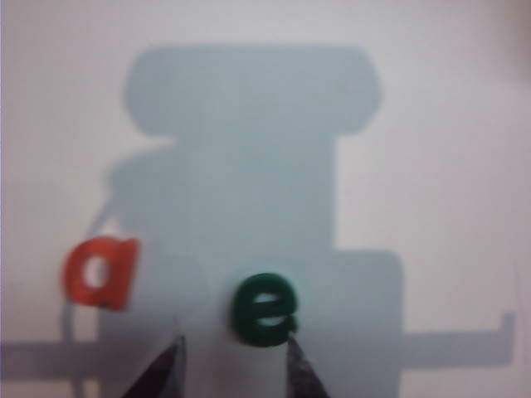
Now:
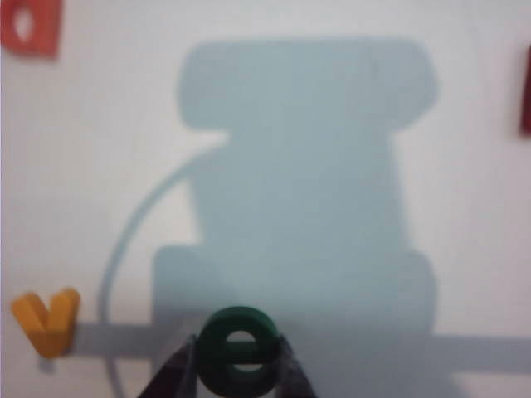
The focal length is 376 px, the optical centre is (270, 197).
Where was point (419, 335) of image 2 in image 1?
out of view
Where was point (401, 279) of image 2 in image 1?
out of view
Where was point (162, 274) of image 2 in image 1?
out of view
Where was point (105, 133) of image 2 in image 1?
hidden
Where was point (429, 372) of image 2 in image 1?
out of view
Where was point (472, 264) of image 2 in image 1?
out of view
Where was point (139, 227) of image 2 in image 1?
out of view
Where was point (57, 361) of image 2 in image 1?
out of view
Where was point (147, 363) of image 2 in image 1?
out of view
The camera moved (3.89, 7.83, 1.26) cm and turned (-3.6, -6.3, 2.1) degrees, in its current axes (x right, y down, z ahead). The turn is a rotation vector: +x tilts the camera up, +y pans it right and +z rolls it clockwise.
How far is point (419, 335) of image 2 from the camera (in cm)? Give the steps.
Match in image 1: out of view, so can't triangulate
Depth ≈ 12.9 cm
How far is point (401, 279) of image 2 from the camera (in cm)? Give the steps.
Match in image 1: out of view, so can't triangulate
Depth ≈ 12.7 cm
